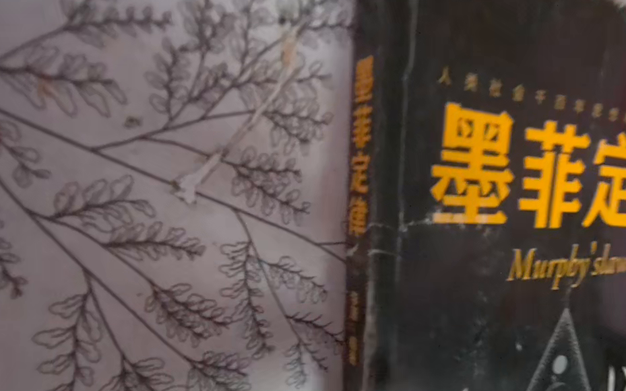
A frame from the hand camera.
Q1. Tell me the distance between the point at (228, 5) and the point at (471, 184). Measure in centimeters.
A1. 6 cm

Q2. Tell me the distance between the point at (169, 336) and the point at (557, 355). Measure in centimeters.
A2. 11 cm

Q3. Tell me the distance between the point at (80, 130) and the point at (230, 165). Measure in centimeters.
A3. 3 cm

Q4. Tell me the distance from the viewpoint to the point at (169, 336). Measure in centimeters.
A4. 10 cm

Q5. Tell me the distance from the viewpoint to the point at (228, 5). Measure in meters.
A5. 0.10 m

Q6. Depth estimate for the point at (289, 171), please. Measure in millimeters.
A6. 107 mm

